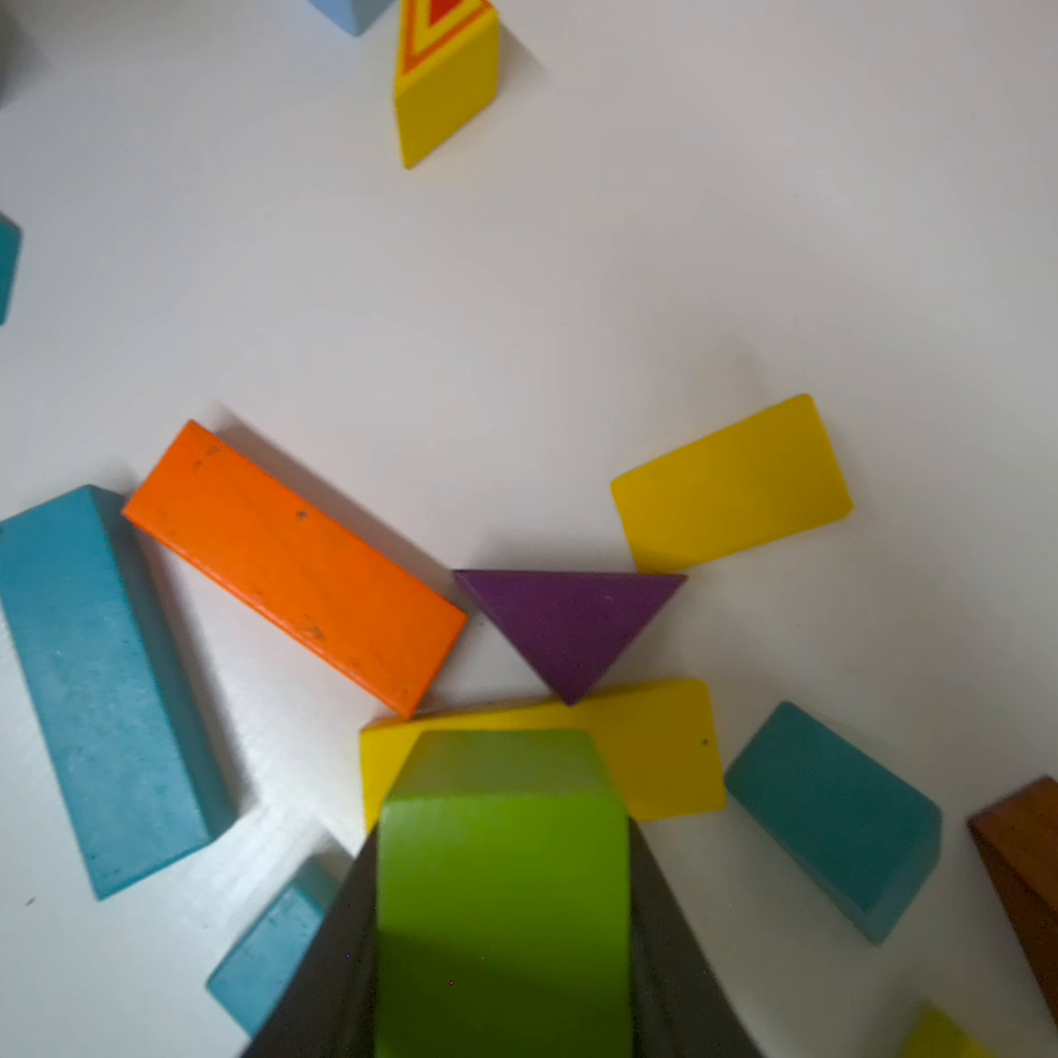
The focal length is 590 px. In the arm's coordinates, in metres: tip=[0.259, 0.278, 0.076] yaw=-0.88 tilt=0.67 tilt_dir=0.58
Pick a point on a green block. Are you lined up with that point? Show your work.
Green block: at (502, 880)
Spot straight below the gripper: (497, 857)
Error right in the picture ≈ -0.001 m
Error up in the picture ≈ 0.003 m
Picture right, in the arm's axes = (cos(yaw), sin(yaw)) = (cos(-0.88), sin(-0.88)) = (0.637, -0.771)
Picture up, in the arm's axes = (-sin(yaw), cos(yaw)) = (0.771, 0.637)
Move = error right * picture right + error up * picture up = -0.001 * (0.637, -0.771) + 0.003 * (0.771, 0.637) = (0.002, 0.003) m
Target = tip + move = (0.259, 0.278) + (0.002, 0.003) = (0.261, 0.281) m
Distance to move = sqrt(0.002^2 + 0.003^2) = 0.004 m
Lined up (within 0.02 m)? 0.004 < 0.02, so yes
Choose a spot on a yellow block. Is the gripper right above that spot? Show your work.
Yellow block: at (653, 750)
Spot straight below the gripper: (497, 857)
Error right in the picture ≈ 0.046 m
Error up in the picture ≈ 0.006 m
Picture right, in the arm's axes = (cos(yaw), sin(yaw)) = (cos(-0.88), sin(-0.88)) = (0.637, -0.771)
Picture up, in the arm's axes = (-sin(yaw), cos(yaw)) = (0.771, 0.637)
Move = error right * picture right + error up * picture up = 0.046 * (0.637, -0.771) + 0.006 * (0.771, 0.637) = (0.034, -0.032) m
Target = tip + move = (0.259, 0.278) + (0.034, -0.032) = (0.293, 0.246) m
Distance to move = sqrt(0.034^2 + (-0.032)^2) = 0.047 m
Lined up (within 0.02 m)? 0.047 >= 0.02, so no
